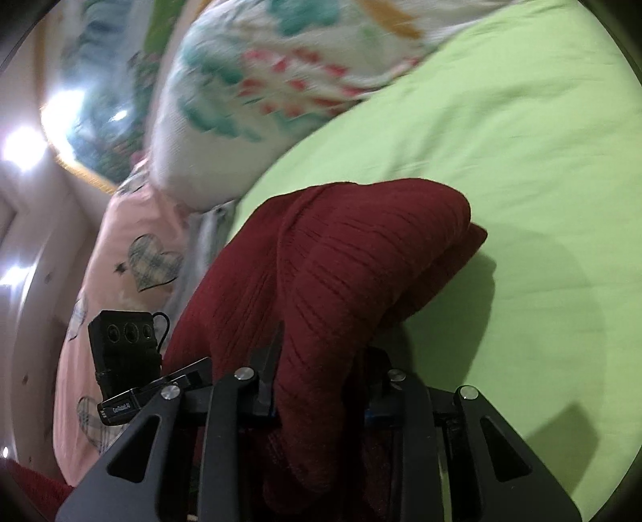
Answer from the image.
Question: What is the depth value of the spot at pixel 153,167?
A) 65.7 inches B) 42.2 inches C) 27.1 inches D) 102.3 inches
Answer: C) 27.1 inches

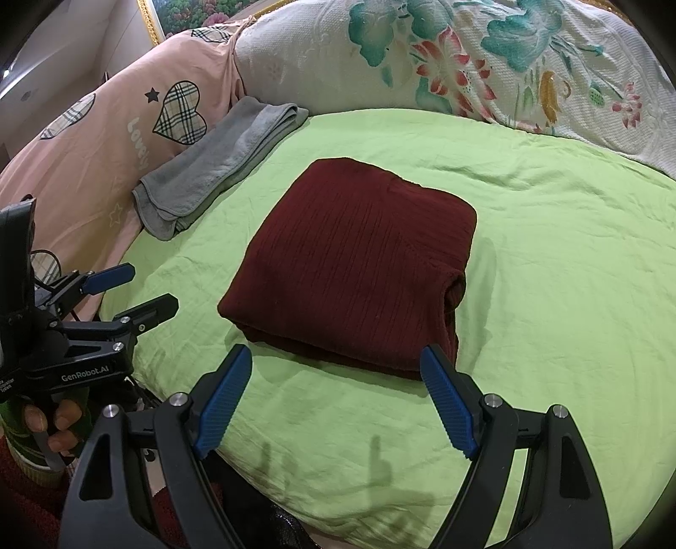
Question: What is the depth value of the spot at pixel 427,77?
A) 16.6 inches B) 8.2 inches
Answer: A) 16.6 inches

